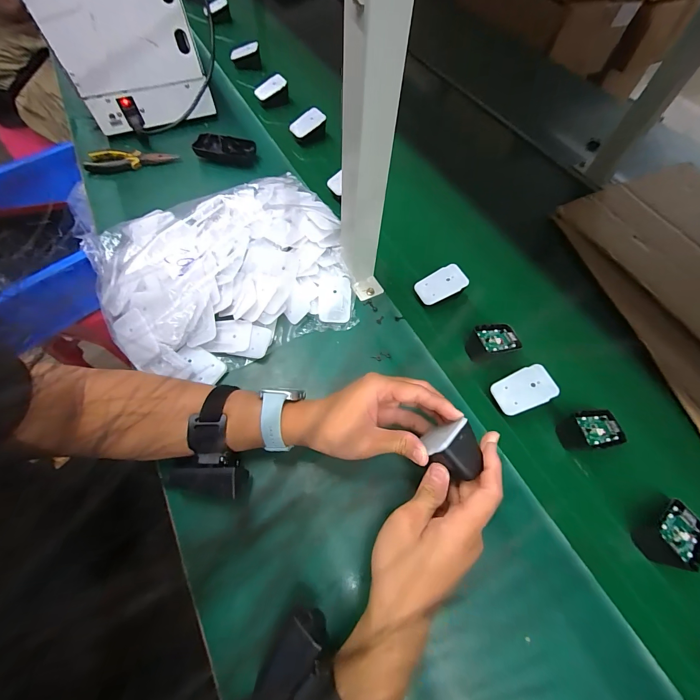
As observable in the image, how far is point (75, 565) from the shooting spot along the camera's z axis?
1.313 ft

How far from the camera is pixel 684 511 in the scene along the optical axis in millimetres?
354

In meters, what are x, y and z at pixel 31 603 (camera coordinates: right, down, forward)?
(-0.335, 0.266, 0.364)

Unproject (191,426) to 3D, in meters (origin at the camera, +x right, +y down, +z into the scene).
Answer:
(-0.153, 0.073, 0.326)

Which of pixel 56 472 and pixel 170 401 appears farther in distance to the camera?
pixel 56 472

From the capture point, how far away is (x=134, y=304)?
0.44 meters

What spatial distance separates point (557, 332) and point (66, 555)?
2.299 feet

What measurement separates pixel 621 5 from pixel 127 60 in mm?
1532

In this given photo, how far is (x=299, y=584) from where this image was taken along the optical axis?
33.0 centimetres

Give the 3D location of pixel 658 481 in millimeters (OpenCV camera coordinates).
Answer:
(355, 151, 381)

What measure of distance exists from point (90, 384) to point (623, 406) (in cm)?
61.9

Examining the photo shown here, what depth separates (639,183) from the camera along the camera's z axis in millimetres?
600

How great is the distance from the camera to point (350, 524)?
346 mm

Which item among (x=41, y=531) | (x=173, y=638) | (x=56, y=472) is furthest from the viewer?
(x=56, y=472)

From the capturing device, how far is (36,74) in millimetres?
980

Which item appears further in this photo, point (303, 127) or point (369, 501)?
point (303, 127)

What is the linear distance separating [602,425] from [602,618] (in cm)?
18.8

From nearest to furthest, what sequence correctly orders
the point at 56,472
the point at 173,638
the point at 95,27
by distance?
the point at 173,638, the point at 56,472, the point at 95,27

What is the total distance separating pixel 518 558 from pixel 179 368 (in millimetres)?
434

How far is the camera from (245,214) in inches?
20.06

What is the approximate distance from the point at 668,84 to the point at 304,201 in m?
0.62

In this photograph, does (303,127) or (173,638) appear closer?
(173,638)

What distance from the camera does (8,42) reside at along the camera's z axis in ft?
2.98
